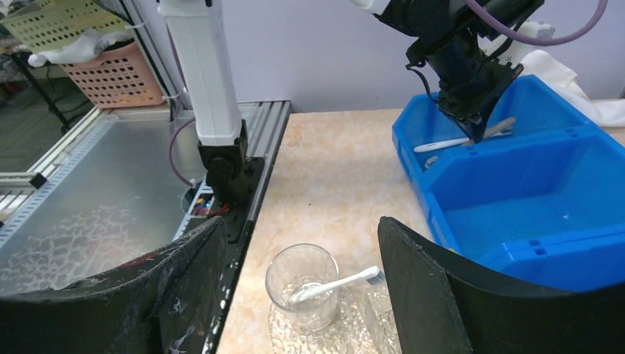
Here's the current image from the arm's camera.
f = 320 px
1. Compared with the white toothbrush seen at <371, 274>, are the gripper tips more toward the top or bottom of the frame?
Top.
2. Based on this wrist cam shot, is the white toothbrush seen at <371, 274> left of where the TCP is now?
No.
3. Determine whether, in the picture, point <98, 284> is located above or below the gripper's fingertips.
Below.
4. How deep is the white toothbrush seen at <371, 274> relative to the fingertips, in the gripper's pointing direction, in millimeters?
37 mm.
